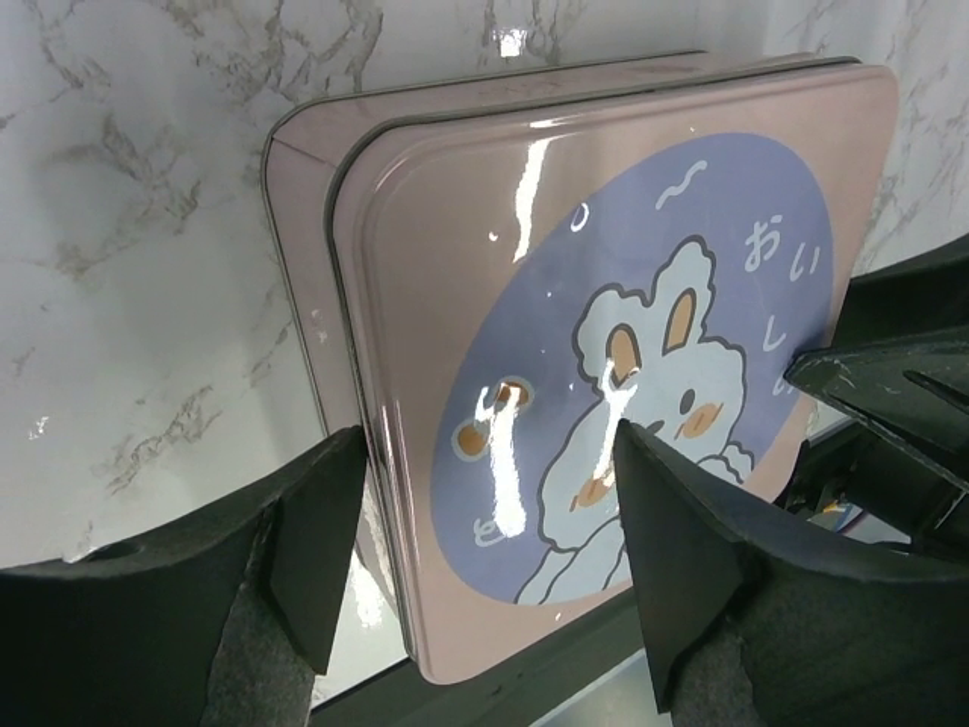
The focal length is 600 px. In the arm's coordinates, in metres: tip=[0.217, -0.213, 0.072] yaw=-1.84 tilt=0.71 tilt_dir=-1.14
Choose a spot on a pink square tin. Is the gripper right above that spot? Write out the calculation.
Pink square tin: pixel (533, 258)
Spot straight below the gripper: (486, 439)
Gap right in the image ≈ 0.010 m
Gap up in the image ≈ 0.045 m
Image right, in the arm's axes = (cos(yaw), sin(yaw)) = (cos(-1.84), sin(-1.84)) = (-0.266, -0.964)
Image up, in the arm's axes = (-sin(yaw), cos(yaw)) = (0.964, -0.266)
Move = gap right × image right + gap up × image up = 0.010 × (-0.266, -0.964) + 0.045 × (0.964, -0.266) = (0.041, -0.022) m
New position = tip + move = (0.217, -0.213) + (0.041, -0.022) = (0.258, -0.235) m
Length of the move = √(0.041² + (-0.022)²) = 0.047 m
Lined up (within 0.02 m)? 0.047 ≥ 0.02, so no
